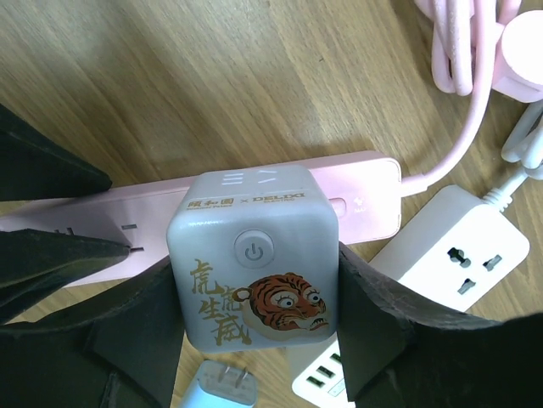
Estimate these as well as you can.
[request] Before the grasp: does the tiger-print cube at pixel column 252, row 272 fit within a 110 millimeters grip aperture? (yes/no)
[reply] yes
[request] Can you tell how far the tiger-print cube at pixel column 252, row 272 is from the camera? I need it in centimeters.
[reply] Approximately 10.9 centimeters.
